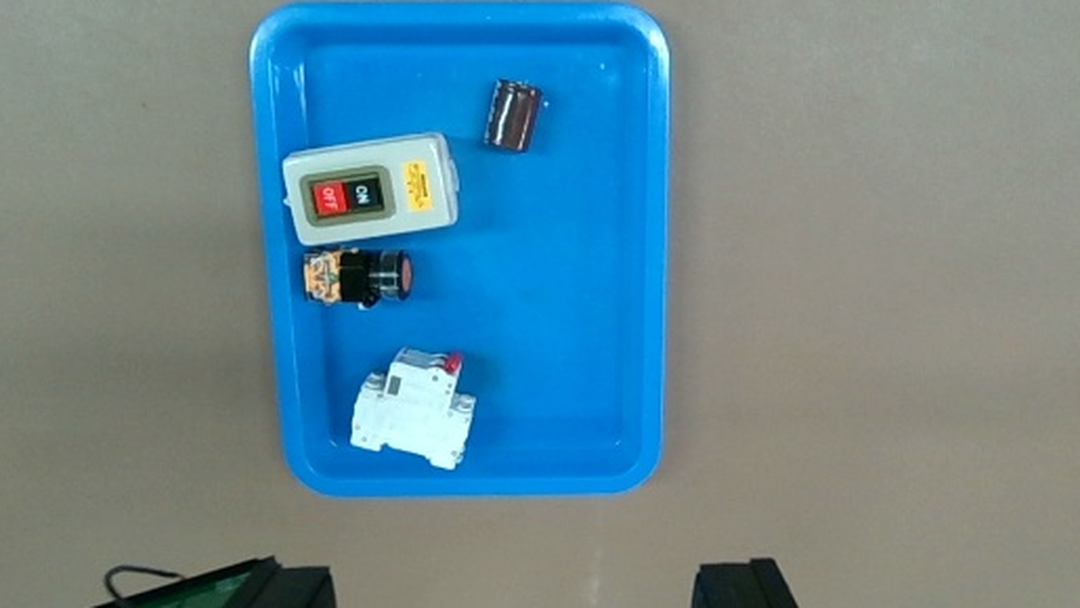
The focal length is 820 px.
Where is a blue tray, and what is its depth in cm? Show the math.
Position in the image: (544, 286)
Edge pixels: (460, 3), (460, 493)
Apparent span = 493 - 3 = 490 px
True span: about 32.9 cm
Distance = focal length * true span / apparent span = 820 * 32.9 / 490 = 55.1 cm
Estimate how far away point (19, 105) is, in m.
0.535
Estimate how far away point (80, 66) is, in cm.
52.9
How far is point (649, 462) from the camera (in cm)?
56.9
